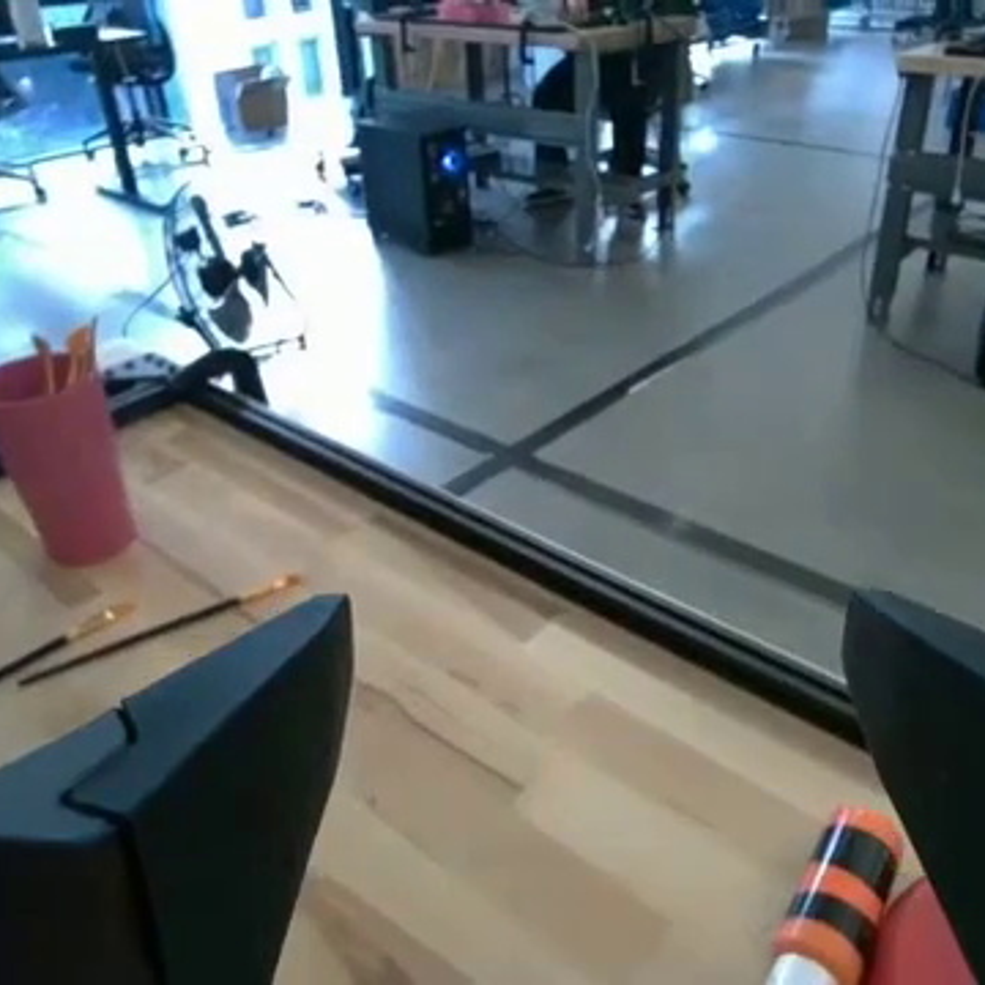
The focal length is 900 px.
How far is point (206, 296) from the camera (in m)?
2.507
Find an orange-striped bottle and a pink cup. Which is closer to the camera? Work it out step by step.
Orange-striped bottle: pixel (824, 939), depth ≈ 34.2 cm
Pink cup: pixel (53, 428), depth ≈ 55.0 cm
Depths: 34.2 < 55.0
Answer: orange-striped bottle
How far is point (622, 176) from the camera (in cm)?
357.4
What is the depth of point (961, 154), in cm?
256.9
